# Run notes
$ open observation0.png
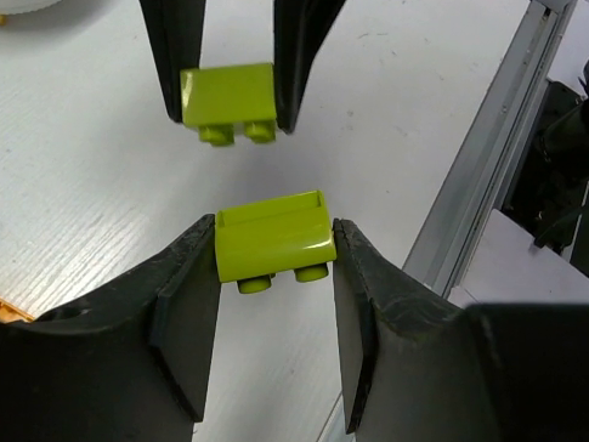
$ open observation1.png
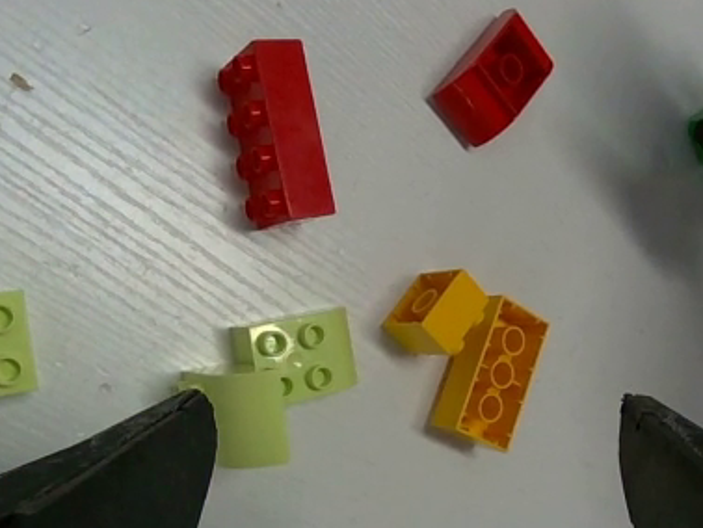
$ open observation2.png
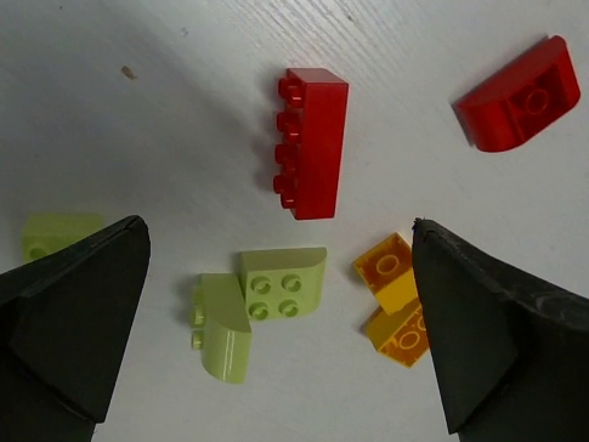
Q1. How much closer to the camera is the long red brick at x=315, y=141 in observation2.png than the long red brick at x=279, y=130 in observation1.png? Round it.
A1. 5 cm

